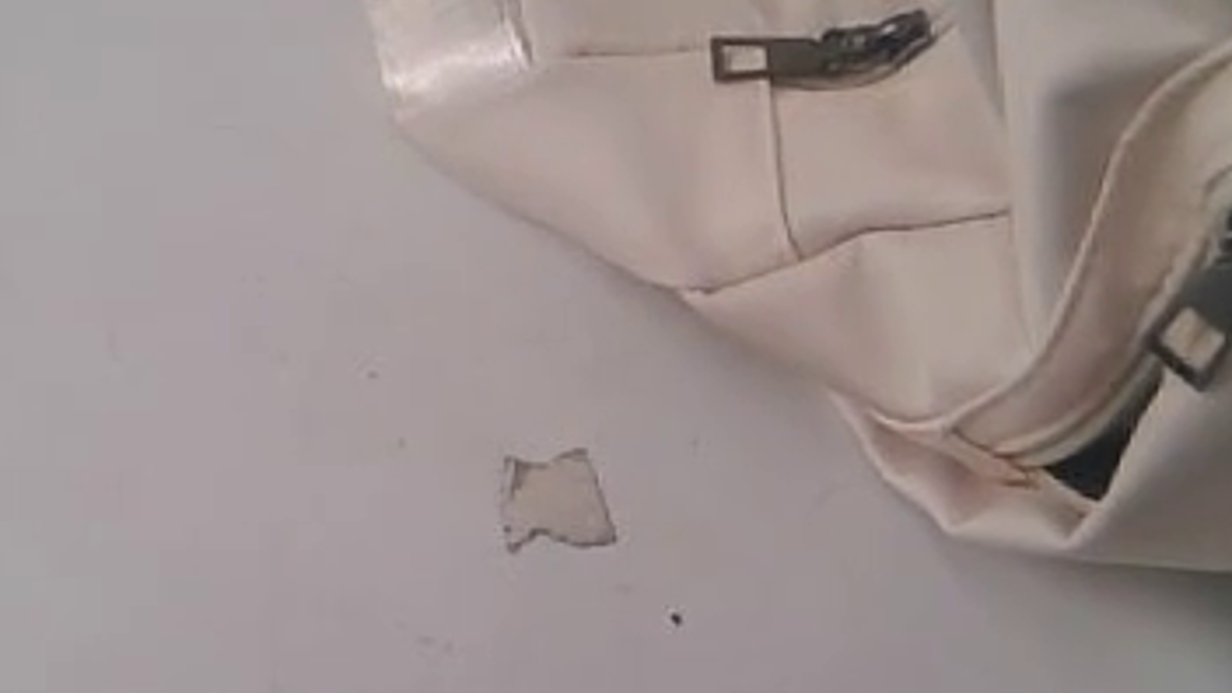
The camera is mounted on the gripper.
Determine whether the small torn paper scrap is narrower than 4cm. yes
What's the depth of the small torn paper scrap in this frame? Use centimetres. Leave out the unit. 32.1
